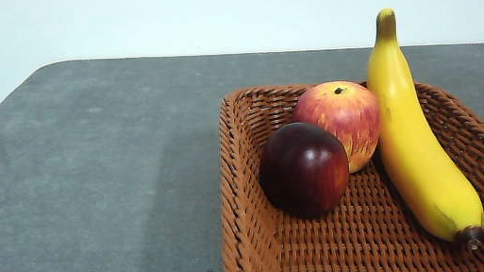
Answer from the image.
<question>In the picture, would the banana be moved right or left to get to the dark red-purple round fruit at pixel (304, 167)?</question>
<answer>left</answer>
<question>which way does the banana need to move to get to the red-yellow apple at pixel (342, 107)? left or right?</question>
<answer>left</answer>
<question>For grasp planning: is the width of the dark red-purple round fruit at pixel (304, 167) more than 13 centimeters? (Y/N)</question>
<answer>N</answer>
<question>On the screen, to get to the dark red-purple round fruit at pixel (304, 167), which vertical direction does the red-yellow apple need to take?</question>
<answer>down</answer>
